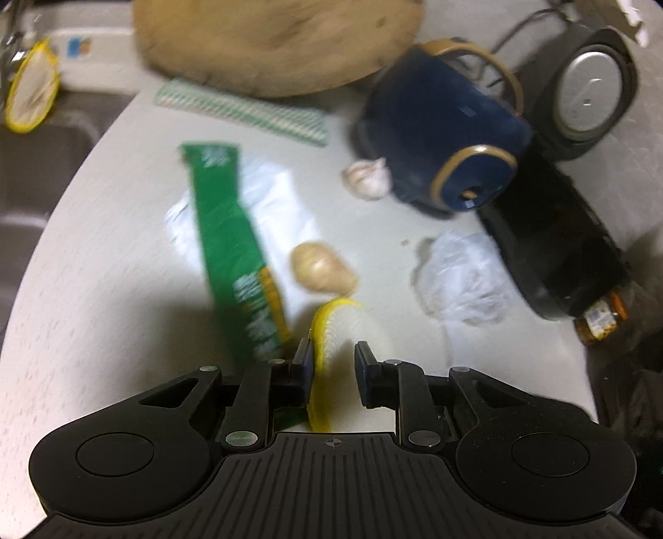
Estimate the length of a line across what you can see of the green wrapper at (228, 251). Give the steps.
True span: about 3.9 cm
Endpoints: (202, 259), (259, 242)
Apparent span = sqrt((259 - 202)^2 + (259 - 242)^2) = 59 px
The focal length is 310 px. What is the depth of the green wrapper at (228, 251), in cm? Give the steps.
Distance from the camera = focal length * true span / apparent span = 310 * 3.9 / 59 = 20.5 cm
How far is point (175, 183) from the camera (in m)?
0.245
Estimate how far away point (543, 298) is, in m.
0.387
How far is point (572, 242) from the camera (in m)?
0.342
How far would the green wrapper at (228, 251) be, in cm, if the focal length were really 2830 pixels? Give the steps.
Distance from the camera = focal length * true span / apparent span = 2830 * 3.9 / 59 = 187.1 cm
